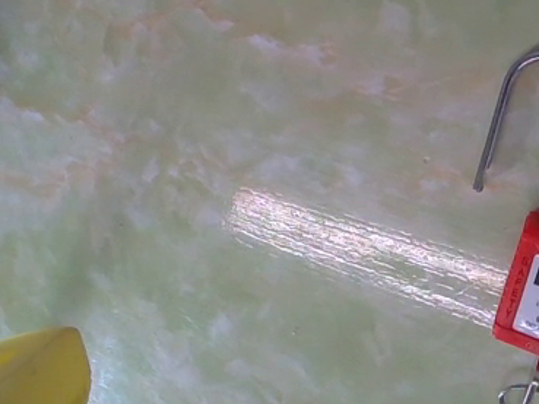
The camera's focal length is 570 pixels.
For the ringed key seen at <530, 401> to be kept by the crop, which half of the frame should be trimmed off, left or right?
Answer: Left.
Gripper yanks the ringed key seen at <530, 401> sideways, camera view: which way does it go, left or right?
Answer: Left.
